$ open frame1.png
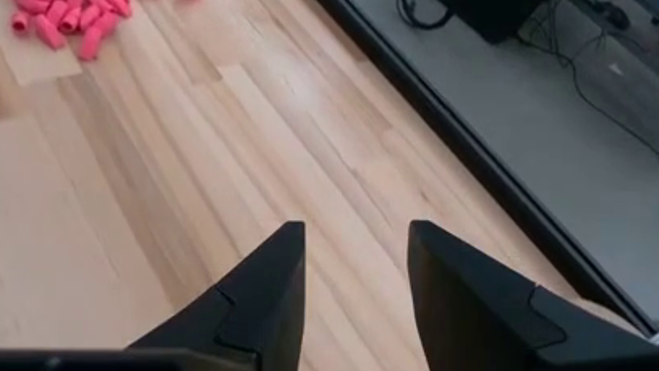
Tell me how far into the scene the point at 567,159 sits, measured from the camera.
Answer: From where the picture was taken, the point at 567,159 is about 2063 mm away.
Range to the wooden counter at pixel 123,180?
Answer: The wooden counter at pixel 123,180 has a depth from the camera of 312 mm.
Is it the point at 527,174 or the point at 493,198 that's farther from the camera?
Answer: Between the point at 527,174 and the point at 493,198, the more distant from the lens is the point at 527,174.
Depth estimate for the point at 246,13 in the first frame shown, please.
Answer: From the lens, the point at 246,13 in the first frame shown is about 462 mm away.
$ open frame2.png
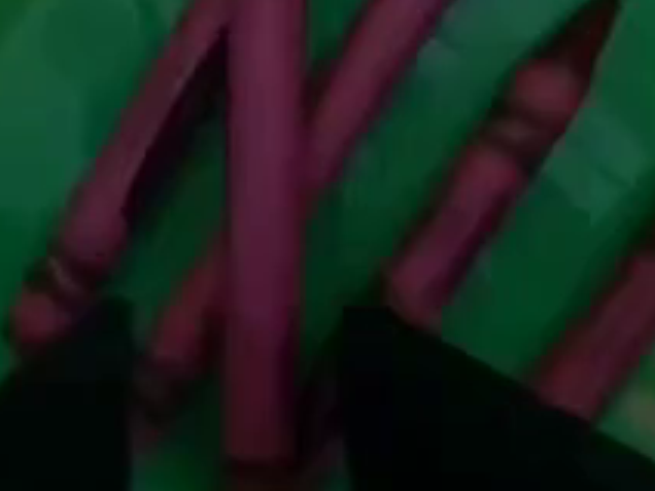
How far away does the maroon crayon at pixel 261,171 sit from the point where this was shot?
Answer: The maroon crayon at pixel 261,171 has a depth from the camera of 106 mm.
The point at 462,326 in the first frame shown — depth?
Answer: Relative to the camera, the point at 462,326 in the first frame shown sits at a depth of 81 mm.
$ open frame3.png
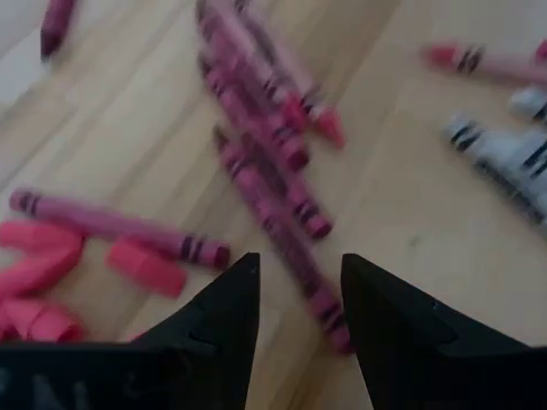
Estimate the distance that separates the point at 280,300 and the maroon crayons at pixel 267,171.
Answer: The straight-line distance between the point at 280,300 and the maroon crayons at pixel 267,171 is 44 mm.
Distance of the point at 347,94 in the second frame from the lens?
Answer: The camera's distance to the point at 347,94 in the second frame comes out to 112 mm.
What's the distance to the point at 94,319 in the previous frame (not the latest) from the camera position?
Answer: The camera's distance to the point at 94,319 in the previous frame (not the latest) comes out to 96 mm.
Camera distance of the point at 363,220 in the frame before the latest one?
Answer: The range from the camera to the point at 363,220 in the frame before the latest one is 127 mm.
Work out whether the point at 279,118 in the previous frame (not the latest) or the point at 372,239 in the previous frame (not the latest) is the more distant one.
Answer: Given the point at 279,118 in the previous frame (not the latest) and the point at 372,239 in the previous frame (not the latest), the farther one from the lens is the point at 372,239 in the previous frame (not the latest).
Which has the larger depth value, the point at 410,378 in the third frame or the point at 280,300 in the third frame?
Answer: Looking at the point at 410,378 in the third frame and the point at 280,300 in the third frame, the one further back is the point at 280,300 in the third frame.
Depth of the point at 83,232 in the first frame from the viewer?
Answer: The depth of the point at 83,232 in the first frame is 283 mm.
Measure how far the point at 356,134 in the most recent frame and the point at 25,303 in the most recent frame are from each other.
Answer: The segment joining the point at 356,134 in the most recent frame and the point at 25,303 in the most recent frame has a length of 124 mm.
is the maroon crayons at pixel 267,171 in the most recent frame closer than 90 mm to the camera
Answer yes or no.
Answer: No.
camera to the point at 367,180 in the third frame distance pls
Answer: Seen from the camera, the point at 367,180 in the third frame lies at a depth of 133 mm.
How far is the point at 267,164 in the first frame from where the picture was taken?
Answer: The depth of the point at 267,164 in the first frame is 364 mm.
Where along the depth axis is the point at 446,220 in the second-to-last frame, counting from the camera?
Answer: By my estimate, the point at 446,220 in the second-to-last frame is 118 mm from the camera.
